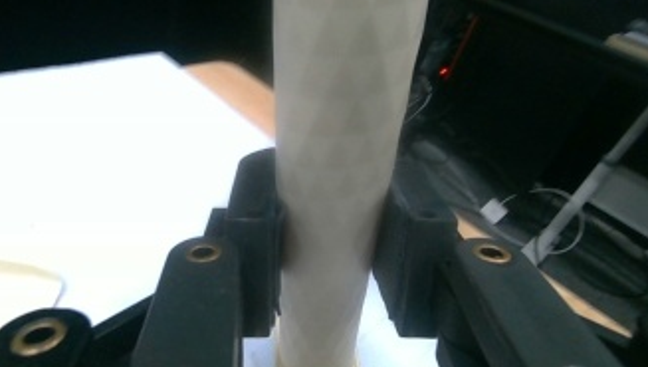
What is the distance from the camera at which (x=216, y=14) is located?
131.3 centimetres

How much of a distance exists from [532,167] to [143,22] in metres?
1.35

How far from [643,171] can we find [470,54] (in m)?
0.71

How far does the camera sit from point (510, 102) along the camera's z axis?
5.285 feet

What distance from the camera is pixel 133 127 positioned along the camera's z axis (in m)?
0.34

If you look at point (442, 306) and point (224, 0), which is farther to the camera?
point (224, 0)

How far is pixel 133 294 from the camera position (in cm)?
22.7

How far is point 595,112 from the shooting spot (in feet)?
4.49

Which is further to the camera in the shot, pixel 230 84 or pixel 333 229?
pixel 230 84

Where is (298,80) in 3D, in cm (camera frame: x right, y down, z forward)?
(-0.4, -1.7, 6.9)

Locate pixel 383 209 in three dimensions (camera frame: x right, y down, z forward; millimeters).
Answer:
(12, 5, 89)

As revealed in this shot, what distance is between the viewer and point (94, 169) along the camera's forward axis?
11.55 inches

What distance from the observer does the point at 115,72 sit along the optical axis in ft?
1.33

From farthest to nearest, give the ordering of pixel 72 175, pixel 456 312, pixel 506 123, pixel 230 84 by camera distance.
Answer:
pixel 506 123, pixel 230 84, pixel 72 175, pixel 456 312

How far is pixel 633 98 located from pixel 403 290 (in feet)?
4.90

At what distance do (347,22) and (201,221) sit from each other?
0.24 m

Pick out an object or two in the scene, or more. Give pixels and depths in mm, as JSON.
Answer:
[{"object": "brush", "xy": [349, 135], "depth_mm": 73}]

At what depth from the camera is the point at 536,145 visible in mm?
1552
